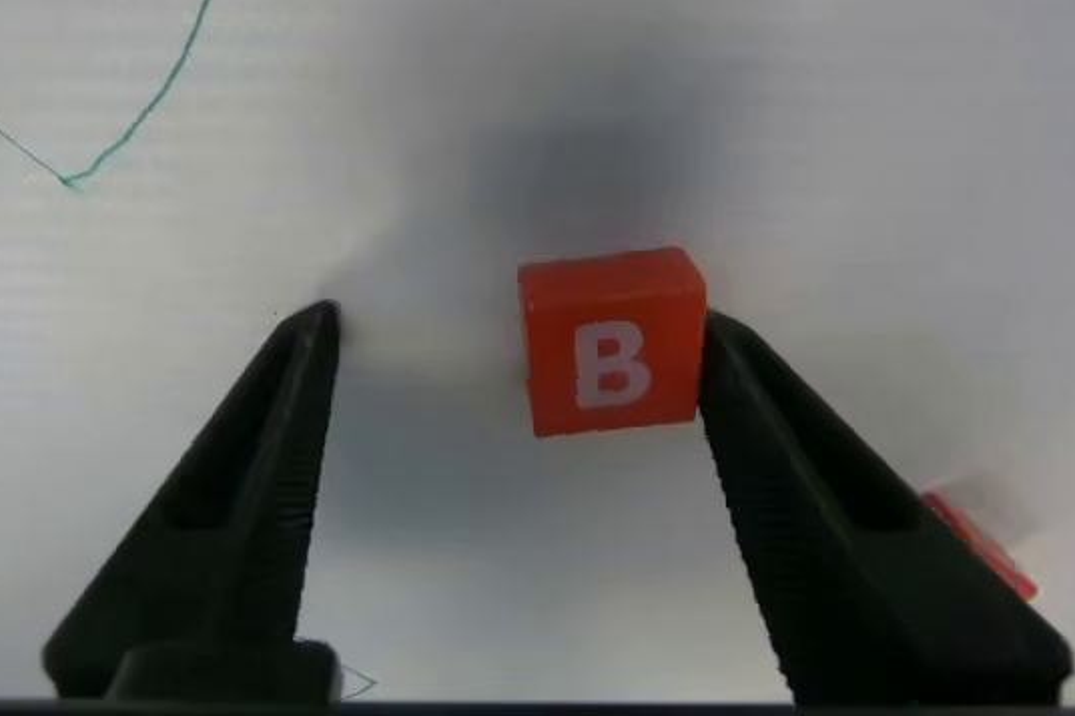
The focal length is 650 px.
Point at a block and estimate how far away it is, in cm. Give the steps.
Pixel: (614, 307)
Opposite edges: (528, 350), (703, 332)
Span in the image = √((703 − 528)² + (350 − 332)²) = 176 px
True span ≈ 2.9 cm
Depth = focal length × true span ÷ span in the image = 650 × 2.9 ÷ 176 = 10.7 cm
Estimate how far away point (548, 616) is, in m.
0.177
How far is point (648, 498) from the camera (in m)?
0.153
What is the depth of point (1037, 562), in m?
0.169
